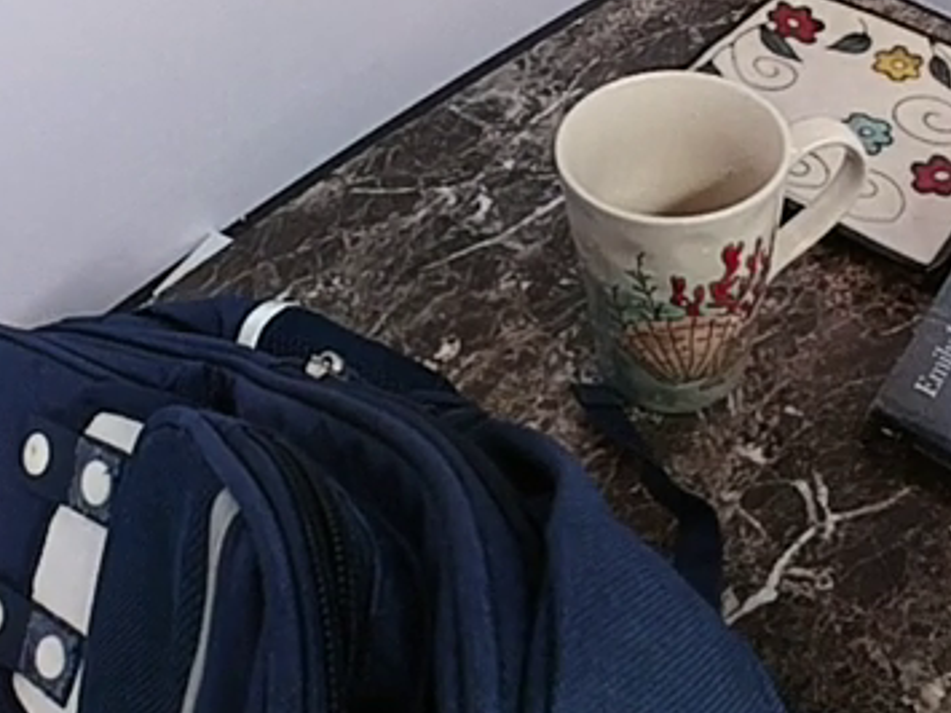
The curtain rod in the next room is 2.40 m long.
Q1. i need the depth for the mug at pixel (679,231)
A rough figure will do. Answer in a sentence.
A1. The mug at pixel (679,231) sits 32 cm from the camera.

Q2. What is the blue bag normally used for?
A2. Carrying belongings

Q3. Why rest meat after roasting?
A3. Resting helps the meat keep its juices when it is cut.

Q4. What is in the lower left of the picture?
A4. It is a dark blue backpack with white patches.

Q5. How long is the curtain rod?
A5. The curtain rod is 2.40 m long.

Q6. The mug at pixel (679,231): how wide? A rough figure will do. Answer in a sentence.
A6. The mug at pixel (679,231) measures 11 cm across.

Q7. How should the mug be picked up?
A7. By its handle, keeping it upright

